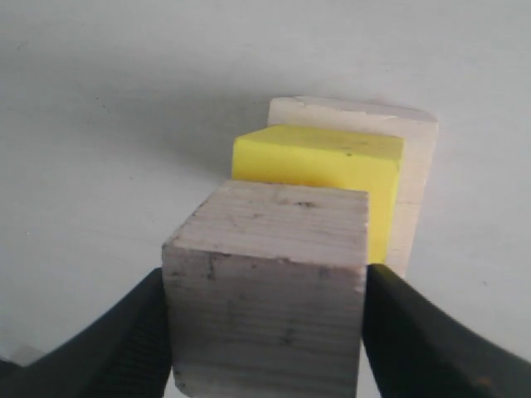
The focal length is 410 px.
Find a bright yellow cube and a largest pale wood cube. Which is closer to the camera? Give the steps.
Bright yellow cube: at (294, 155), depth ≈ 14.7 cm
Largest pale wood cube: at (264, 265), depth ≈ 9.0 cm
Compare the depths: 9.0 < 14.7
Answer: largest pale wood cube
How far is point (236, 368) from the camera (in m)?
0.07
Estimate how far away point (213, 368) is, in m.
0.07
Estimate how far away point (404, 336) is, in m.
0.09
